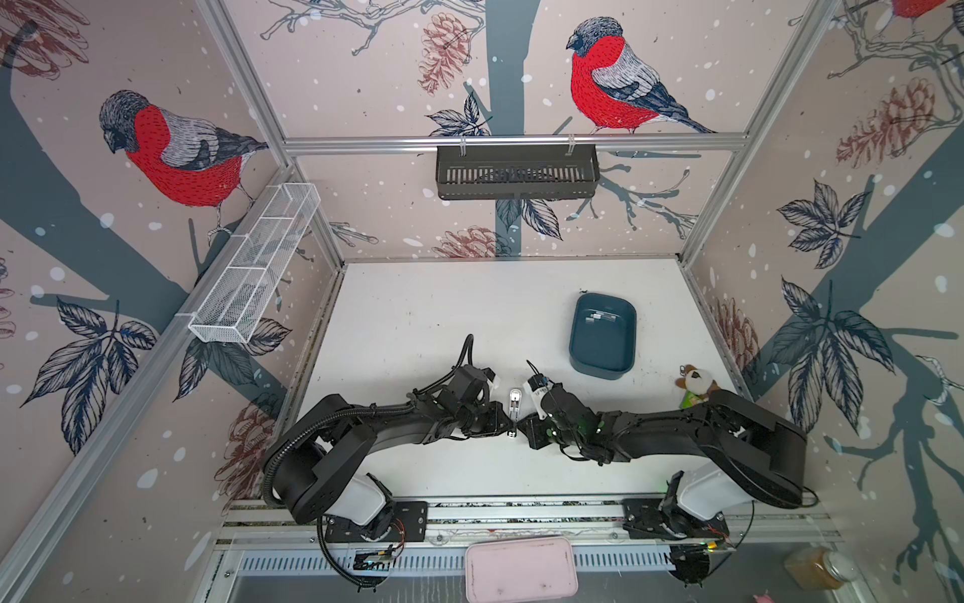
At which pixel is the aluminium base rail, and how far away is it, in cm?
(615, 534), 73.0 cm
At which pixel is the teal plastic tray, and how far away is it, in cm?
(603, 327), 106.0 cm
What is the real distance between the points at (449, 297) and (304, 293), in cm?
46.3
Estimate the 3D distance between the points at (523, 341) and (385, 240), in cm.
58.0
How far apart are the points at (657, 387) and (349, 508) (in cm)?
75.7
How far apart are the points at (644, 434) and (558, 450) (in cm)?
32.2
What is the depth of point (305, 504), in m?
0.42
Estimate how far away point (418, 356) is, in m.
1.00
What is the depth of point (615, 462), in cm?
64.6
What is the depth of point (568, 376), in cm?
96.3
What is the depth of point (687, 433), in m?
0.50
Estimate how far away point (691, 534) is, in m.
0.66
